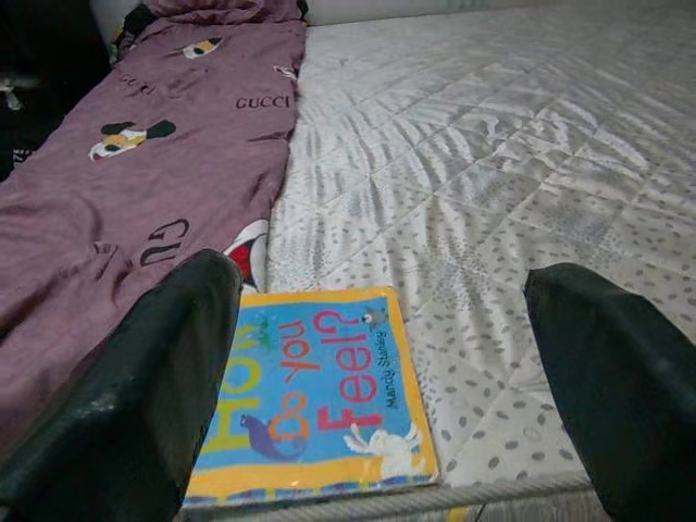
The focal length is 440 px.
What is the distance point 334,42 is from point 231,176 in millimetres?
714

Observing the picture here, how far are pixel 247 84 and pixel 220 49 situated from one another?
29.0 cm

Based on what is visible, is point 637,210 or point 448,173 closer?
point 637,210

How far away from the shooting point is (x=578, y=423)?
0.08 metres

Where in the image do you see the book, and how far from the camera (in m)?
(315,398), 0.314 m

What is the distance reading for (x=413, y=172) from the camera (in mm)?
580

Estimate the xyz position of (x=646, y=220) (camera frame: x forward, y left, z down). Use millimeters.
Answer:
(463, -313, -38)

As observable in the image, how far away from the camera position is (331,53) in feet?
3.43

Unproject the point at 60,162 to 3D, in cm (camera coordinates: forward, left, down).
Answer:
(66.4, 43.2, -14.1)

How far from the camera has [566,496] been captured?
0.878 ft

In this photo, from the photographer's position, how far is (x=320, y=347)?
348 mm

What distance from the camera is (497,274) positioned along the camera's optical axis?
41.8 cm

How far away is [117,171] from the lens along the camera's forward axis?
0.61 metres

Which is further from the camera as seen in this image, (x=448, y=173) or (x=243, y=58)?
(x=243, y=58)

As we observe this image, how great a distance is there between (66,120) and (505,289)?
818 mm

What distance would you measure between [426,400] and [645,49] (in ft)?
3.17

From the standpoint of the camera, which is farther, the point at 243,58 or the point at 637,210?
the point at 243,58

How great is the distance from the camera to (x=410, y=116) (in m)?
0.73
